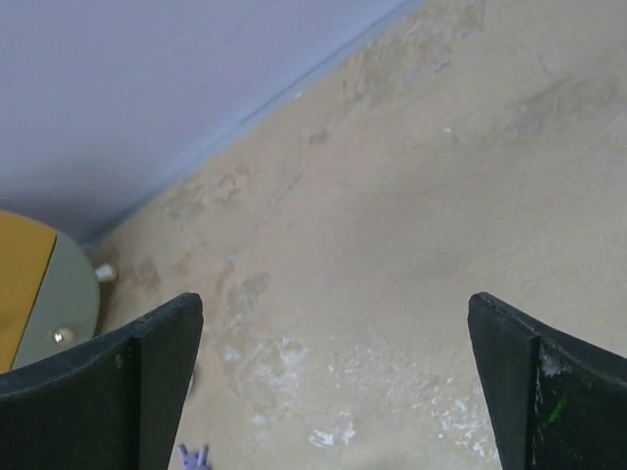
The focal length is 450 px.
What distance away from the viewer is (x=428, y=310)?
353 millimetres

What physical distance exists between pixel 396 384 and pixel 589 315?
0.492 ft

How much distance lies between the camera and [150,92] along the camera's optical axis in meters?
0.502

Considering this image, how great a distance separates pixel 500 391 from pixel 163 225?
518 mm

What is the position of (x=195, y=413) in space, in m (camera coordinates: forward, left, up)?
(0.458, 0.121, -0.183)

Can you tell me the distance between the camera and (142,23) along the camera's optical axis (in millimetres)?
435

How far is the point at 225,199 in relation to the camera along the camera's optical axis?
1.715ft

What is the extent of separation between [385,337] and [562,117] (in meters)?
0.222

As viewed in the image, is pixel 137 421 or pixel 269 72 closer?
pixel 137 421

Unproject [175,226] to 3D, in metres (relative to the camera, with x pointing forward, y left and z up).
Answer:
(0.559, 0.168, 0.009)

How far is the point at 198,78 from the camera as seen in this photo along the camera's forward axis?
19.72 inches

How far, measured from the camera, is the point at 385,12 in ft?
1.535

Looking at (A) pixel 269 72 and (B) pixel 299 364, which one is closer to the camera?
(B) pixel 299 364

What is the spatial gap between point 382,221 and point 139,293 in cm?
33.3

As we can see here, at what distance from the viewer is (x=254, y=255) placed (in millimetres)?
473

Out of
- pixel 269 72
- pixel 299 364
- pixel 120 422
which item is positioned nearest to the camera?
pixel 120 422

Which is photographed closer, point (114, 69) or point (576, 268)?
point (576, 268)

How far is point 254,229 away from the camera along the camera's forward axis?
0.483 m

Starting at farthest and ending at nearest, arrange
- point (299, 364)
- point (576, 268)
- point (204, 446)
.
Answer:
1. point (204, 446)
2. point (299, 364)
3. point (576, 268)

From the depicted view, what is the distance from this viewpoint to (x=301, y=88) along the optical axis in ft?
1.660

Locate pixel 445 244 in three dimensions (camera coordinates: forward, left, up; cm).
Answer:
(36.0, -10.8, -0.8)

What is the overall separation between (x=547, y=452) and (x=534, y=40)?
14.61 inches
